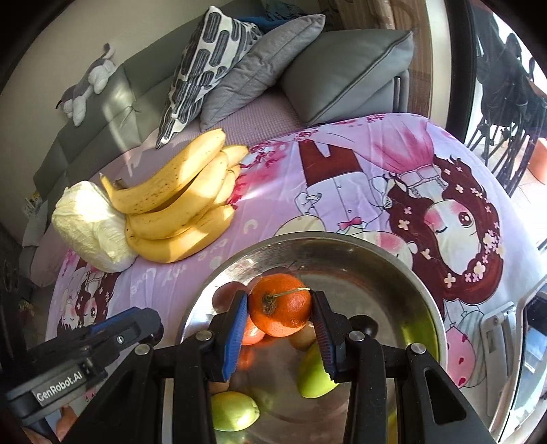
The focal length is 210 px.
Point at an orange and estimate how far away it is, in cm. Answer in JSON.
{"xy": [280, 301], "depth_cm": 10.6}
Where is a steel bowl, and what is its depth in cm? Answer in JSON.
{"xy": [361, 279], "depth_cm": 17.8}
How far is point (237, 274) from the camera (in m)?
0.20
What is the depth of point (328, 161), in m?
0.28
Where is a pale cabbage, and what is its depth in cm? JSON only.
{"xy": [101, 244], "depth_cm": 19.7}
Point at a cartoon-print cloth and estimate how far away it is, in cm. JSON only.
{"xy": [392, 181], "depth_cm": 22.9}
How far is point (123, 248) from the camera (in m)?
0.25
